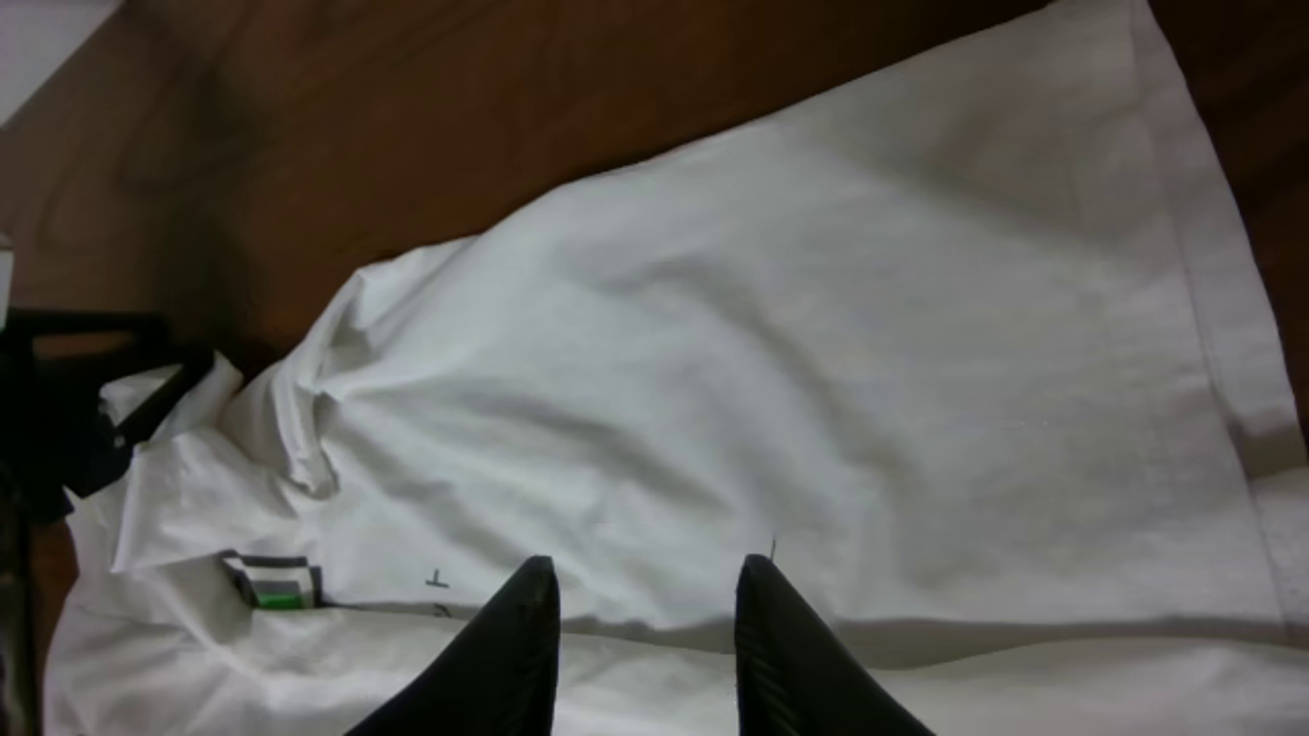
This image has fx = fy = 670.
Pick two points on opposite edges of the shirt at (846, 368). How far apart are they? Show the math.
Real size ≈ 41.5 cm
Opposite edges: (217, 368), (1283, 368)
Apparent size = 1283 − 217 = 1066 px
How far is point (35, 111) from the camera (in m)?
0.47
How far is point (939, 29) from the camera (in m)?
0.20
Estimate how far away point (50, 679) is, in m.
0.40
